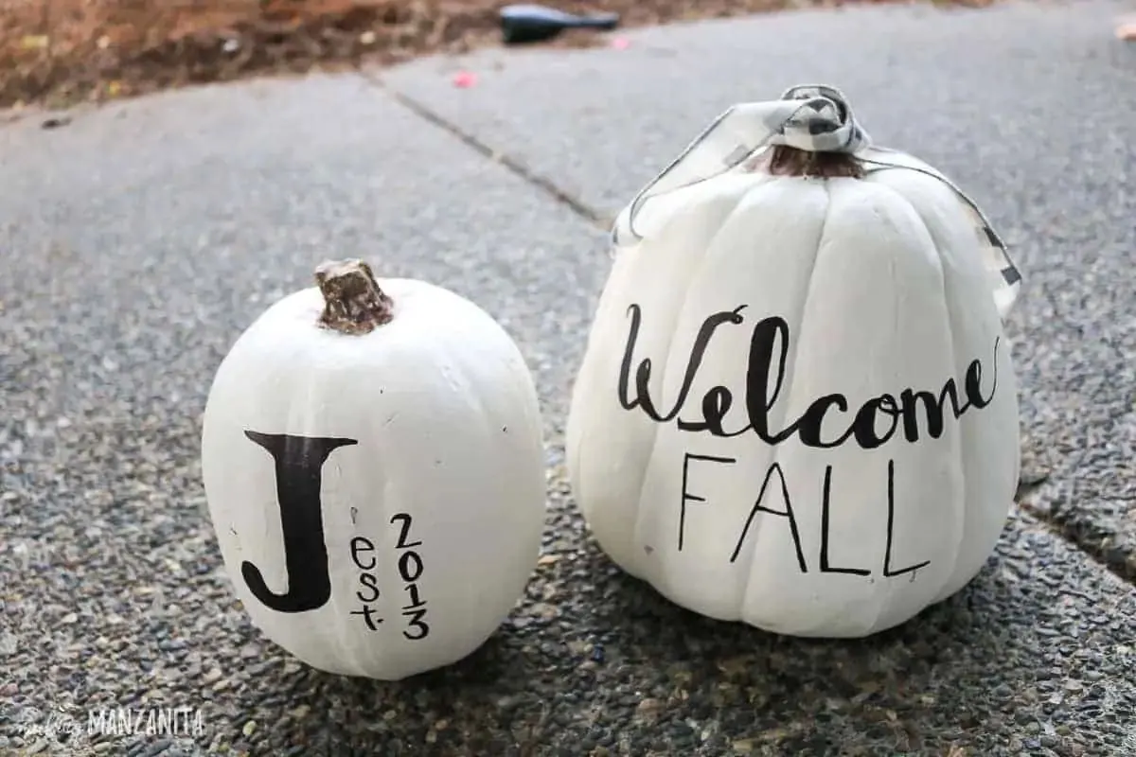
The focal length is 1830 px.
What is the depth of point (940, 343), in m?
0.952
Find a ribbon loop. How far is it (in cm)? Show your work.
Location: (812, 135)
Edge pixels: (697, 138), (1000, 237)
Span in the image = √((1000 - 697)² + (237 - 138)²) = 319 px
Real span ≈ 17.2 cm
Distance from the camera = focal length × real span / span in the image = 1830 × 17.2 / 319 = 98.7 cm
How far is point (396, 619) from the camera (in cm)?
94.1
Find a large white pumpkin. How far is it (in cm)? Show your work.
Location: (799, 377)
Edge pixels: (799, 631), (807, 86)
Span in the image = √((807 - 799)² + (631 - 86)²) = 545 px
Real span ≈ 28.8 cm
Distance from the camera = focal length × real span / span in the image = 1830 × 28.8 / 545 = 96.7 cm
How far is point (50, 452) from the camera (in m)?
1.255
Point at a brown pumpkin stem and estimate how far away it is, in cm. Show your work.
Location: (812, 164)
Edge pixels: (769, 159), (862, 168)
Span in the image = √((862 - 769)² + (168 - 159)²) = 93 px
Real span ≈ 5.0 cm
Distance from the camera = focal length × real span / span in the image = 1830 × 5.0 / 93 = 98.4 cm
